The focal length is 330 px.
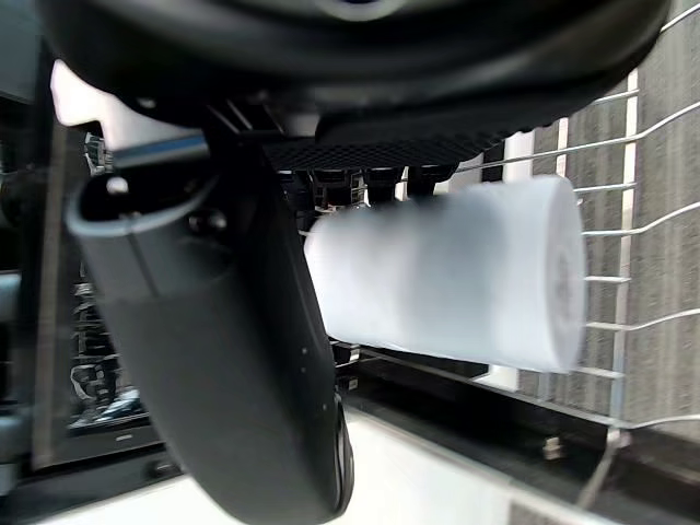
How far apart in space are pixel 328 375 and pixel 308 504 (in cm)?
3.0

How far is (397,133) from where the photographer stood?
0.206ft

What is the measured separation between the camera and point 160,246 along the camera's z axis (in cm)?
4.6

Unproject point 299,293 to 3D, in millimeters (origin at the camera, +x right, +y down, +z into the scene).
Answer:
(-12, 5, 68)

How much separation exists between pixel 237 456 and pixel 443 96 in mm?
75

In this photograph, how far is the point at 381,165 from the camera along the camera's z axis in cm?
8.5

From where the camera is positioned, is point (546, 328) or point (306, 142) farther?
point (546, 328)

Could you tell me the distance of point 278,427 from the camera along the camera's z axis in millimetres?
64

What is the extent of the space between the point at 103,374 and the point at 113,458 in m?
0.046

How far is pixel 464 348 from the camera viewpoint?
12.4 cm

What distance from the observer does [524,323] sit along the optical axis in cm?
10.4

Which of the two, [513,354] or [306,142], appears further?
[513,354]

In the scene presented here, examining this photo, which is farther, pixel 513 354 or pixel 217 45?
pixel 513 354

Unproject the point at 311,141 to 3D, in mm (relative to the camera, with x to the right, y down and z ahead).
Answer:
(-9, -25, 65)

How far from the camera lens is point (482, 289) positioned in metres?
0.115

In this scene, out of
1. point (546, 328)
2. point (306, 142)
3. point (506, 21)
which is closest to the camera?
point (506, 21)

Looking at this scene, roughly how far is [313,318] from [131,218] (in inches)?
1.57

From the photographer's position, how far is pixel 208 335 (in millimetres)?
53

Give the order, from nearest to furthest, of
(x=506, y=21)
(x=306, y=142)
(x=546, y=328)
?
(x=506, y=21)
(x=306, y=142)
(x=546, y=328)

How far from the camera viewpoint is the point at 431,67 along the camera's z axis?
0.153ft

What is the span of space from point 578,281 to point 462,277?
0.126 feet

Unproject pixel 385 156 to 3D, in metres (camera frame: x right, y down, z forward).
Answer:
(0.007, -0.027, 0.080)
